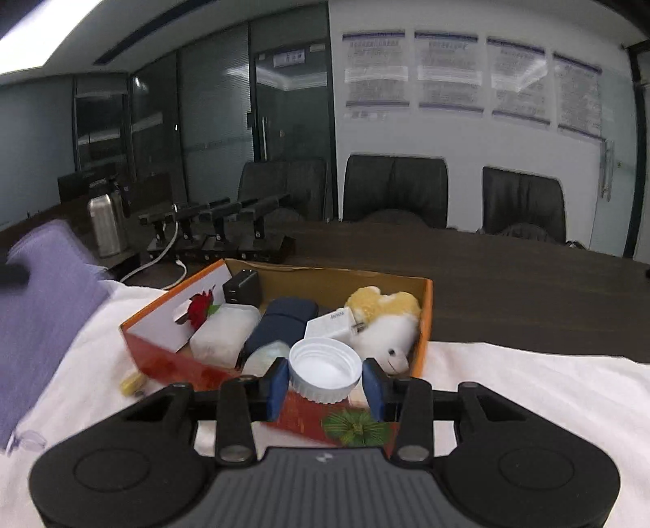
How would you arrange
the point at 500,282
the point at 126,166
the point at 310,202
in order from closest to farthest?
the point at 500,282 < the point at 310,202 < the point at 126,166

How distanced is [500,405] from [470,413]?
1.2 cm

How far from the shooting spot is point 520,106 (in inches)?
74.26

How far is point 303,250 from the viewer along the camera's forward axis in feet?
2.349

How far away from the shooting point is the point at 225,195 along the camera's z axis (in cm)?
333.4

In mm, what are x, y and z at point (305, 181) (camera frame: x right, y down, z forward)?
(-107, -558, 1433)

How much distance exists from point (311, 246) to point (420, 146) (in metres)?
2.252

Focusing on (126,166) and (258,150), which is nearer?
(258,150)

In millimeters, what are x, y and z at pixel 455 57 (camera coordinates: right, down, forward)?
(1138, -2097, 1883)

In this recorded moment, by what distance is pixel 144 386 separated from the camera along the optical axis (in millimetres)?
305

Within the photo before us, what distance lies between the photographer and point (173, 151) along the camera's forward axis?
322.1cm

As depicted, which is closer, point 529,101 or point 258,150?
point 529,101

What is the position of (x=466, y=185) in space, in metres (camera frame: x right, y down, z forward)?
(1.269, -0.988, 2.421)

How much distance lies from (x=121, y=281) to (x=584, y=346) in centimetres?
93.2

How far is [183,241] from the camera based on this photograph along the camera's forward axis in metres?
0.693

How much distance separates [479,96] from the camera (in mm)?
1996

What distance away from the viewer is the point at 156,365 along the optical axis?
28.9cm

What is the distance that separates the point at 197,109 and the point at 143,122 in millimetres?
1030

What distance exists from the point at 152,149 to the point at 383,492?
14.815 feet

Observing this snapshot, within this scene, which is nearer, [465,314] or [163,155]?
[465,314]

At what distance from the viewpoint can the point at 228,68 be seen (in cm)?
257.0

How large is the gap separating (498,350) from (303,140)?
2.949 m

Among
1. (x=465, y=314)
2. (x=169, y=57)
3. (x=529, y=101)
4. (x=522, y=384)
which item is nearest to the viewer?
(x=522, y=384)
